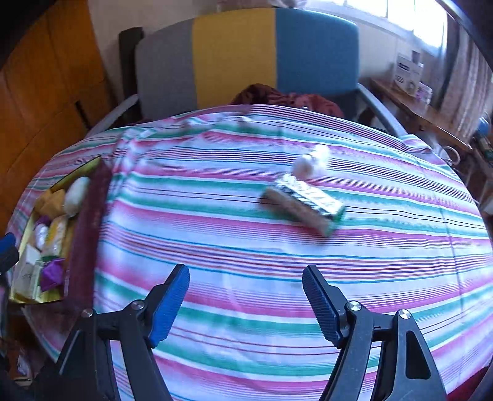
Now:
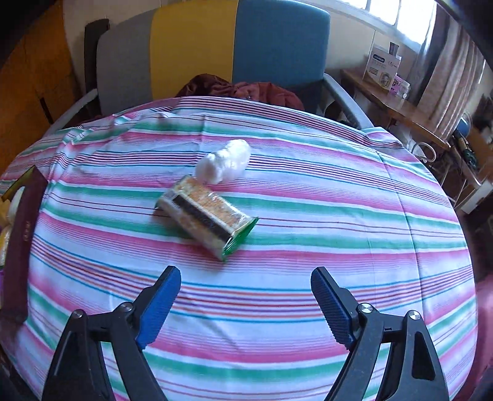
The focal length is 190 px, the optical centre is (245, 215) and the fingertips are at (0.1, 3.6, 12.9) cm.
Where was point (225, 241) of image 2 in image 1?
[328, 222]
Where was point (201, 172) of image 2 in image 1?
[299, 169]
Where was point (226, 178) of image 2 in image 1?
[318, 175]
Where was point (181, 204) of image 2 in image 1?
[289, 193]
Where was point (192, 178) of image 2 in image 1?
[290, 173]
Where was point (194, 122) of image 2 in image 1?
[272, 128]
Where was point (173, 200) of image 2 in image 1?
[281, 190]
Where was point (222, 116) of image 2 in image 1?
[294, 123]
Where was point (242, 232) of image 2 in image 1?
[339, 216]
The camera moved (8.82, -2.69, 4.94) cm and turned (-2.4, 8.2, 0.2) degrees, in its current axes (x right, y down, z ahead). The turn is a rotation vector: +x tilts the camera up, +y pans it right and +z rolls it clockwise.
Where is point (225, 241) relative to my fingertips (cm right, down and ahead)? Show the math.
Same point in image 1: (328, 222)
Lens distortion: too large to triangulate
Depth ≈ 17.2 cm
Right of the camera = (x − centre x) × depth ÷ focal length = (225 − 245) × 17.2 ÷ 190 = -1.8 cm
Down from the camera = (y − centre y) × depth ÷ focal length = (241 − 215) × 17.2 ÷ 190 = 2.4 cm
From the fingertips = (right, down, depth) − fingertips = (-1.8, 2.4, 17.2) − (0.1, 3.6, 12.9) = (-1.9, -1.2, 4.3) cm
Would closing now pinch that exact spot? no
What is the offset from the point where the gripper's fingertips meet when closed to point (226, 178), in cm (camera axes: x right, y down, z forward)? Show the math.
Same point in image 1: (318, 175)
Lens distortion: too large to triangulate
Depth ≈ 21.2 cm
Right of the camera = (x − centre x) × depth ÷ focal length = (226 − 245) × 21.2 ÷ 190 = -2.1 cm
Down from the camera = (y − centre y) × depth ÷ focal length = (178 − 215) × 21.2 ÷ 190 = -4.1 cm
From the fingertips = (right, down, depth) − fingertips = (-2.1, -4.1, 21.2) − (0.1, 3.6, 12.9) = (-2.2, -7.7, 8.3) cm
Would closing now pinch that exact spot? no
